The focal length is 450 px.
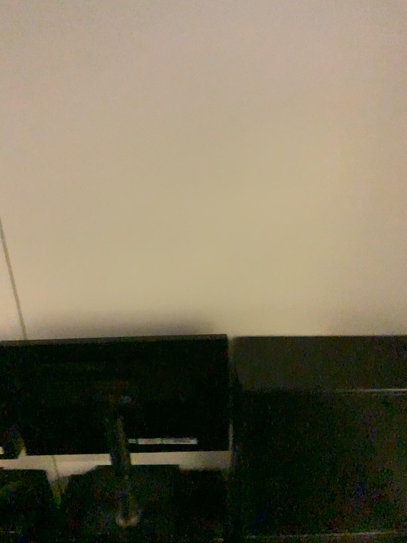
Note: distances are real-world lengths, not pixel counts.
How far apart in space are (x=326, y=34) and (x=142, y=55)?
37 centimetres

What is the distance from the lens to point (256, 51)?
0.90 metres

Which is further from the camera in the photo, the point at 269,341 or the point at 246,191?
the point at 269,341

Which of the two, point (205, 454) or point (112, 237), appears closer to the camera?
point (112, 237)

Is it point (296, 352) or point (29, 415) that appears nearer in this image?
point (296, 352)

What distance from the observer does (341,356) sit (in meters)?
1.14

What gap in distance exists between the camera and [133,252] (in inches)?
42.6

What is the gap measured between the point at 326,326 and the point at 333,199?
0.33 metres

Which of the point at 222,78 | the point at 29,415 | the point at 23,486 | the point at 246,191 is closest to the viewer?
the point at 222,78

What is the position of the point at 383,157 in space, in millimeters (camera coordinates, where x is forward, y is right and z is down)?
(979, 393, -235)

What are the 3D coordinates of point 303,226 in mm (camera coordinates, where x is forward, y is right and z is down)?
(1043, 232, -89)

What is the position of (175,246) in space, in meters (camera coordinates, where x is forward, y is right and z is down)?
(1.07, -0.06, -0.05)

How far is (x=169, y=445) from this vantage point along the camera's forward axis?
121 cm

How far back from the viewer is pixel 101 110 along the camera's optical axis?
0.95 metres

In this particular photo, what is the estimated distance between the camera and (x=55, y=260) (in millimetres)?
1096

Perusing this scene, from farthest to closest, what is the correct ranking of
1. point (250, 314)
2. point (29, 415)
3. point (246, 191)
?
point (29, 415), point (250, 314), point (246, 191)

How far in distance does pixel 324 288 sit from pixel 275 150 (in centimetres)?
36

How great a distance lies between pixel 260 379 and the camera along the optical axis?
1.15m

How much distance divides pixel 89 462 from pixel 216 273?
75cm

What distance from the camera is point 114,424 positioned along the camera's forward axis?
1142 mm

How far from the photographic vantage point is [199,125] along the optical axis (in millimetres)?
958

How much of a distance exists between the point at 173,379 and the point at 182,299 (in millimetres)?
197

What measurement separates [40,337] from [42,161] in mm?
465
